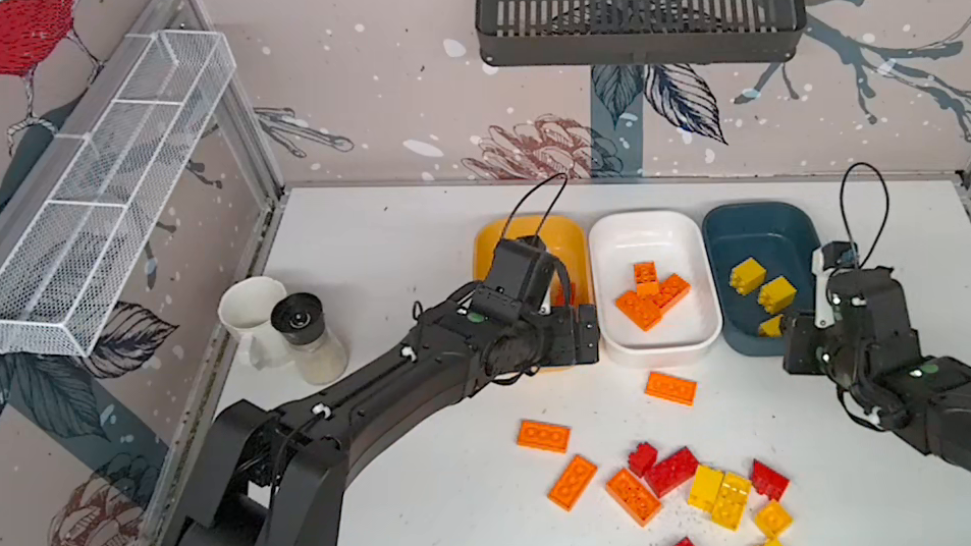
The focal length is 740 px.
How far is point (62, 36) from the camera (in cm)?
81.3
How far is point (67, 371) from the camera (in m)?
0.81
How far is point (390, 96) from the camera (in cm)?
115.5
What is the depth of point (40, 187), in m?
0.73
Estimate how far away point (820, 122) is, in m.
1.20
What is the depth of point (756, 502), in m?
0.89
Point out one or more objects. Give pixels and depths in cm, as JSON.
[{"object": "orange lego brick held", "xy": [652, 294], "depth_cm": 105.4}, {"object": "yellow lego brick in teal", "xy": [751, 273], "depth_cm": 107.5}, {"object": "yellow lego brick large", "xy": [722, 496], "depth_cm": 88.0}, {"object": "white cup", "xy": [247, 308], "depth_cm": 95.8}, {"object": "orange lego brick", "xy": [625, 488], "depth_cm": 89.8}, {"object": "red lego brick", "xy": [769, 483], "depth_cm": 88.2}]
